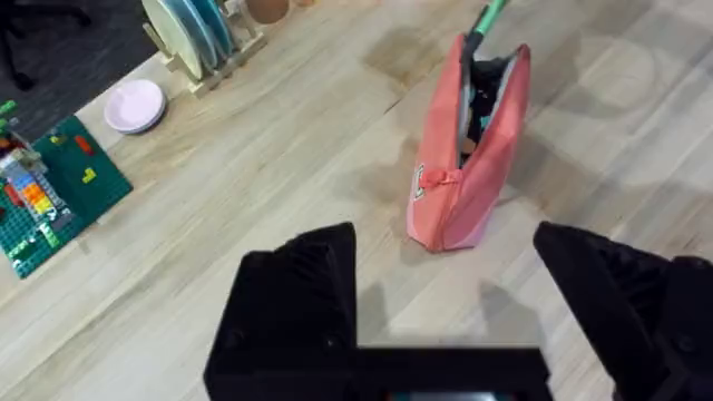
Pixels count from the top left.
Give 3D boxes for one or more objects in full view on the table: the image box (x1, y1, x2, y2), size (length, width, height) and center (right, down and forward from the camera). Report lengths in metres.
pink pencil case: [407, 36, 530, 252]; [0.222, 0.089, 0.096]; [0.114, -0.055, 0.422] m

